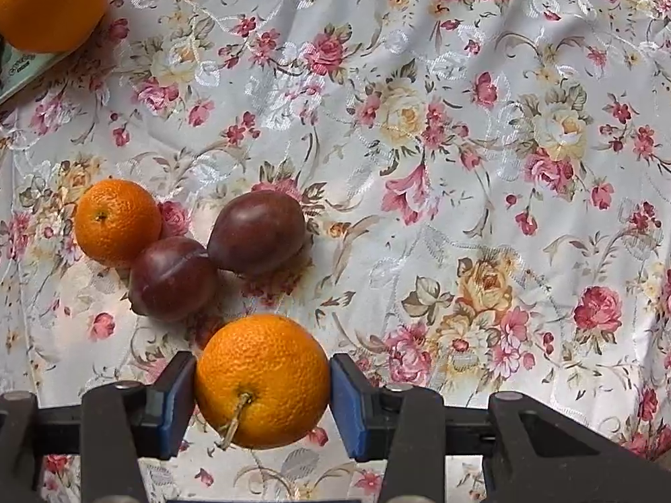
nearer the camera? the floral tablecloth at pixel (387, 70) or the stemmed mandarin at pixel (261, 381)
Answer:
the stemmed mandarin
How much distance separates the camera from the loose mandarin at pixel (116, 221)?
Answer:
roughly 20.7 centimetres
I'd like to know the width of the loose mandarin at pixel (116, 221).
Answer:
roughly 3.9 centimetres
How long would a straight line from the floral tablecloth at pixel (387, 70) to the loose mandarin at pixel (116, 221) be?
Answer:
roughly 14.1 centimetres
